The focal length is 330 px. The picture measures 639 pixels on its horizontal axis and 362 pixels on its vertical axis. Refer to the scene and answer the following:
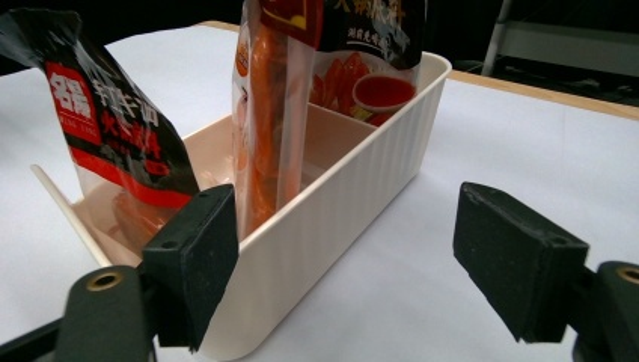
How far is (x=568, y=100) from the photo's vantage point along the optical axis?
386 mm

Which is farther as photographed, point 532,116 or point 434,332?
point 532,116

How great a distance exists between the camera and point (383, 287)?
20.0cm

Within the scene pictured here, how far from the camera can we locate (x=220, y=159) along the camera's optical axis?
27.0cm

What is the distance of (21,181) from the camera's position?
0.296m

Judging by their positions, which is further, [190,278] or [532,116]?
[532,116]

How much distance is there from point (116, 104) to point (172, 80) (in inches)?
14.44

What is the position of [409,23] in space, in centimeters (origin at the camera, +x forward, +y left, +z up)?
(17.5, -4.8, 8.4)

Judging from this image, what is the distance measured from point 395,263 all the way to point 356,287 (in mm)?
32

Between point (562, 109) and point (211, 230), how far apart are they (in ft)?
1.327

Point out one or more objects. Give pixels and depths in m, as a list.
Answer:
- orange packet (264,113): 0.124 m
- red-and-black packet (113,127): 0.129 m
- bin wall (354,181): 0.168 m

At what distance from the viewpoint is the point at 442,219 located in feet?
0.787

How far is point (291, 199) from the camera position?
13.6 cm

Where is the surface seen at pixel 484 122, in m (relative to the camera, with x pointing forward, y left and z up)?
(0.334, -0.170, 0.059)

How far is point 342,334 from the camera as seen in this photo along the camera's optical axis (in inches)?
7.07

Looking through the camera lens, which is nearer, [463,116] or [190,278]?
[190,278]

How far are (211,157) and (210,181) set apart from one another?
0.78 inches

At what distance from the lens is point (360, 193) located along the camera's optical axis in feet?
0.603
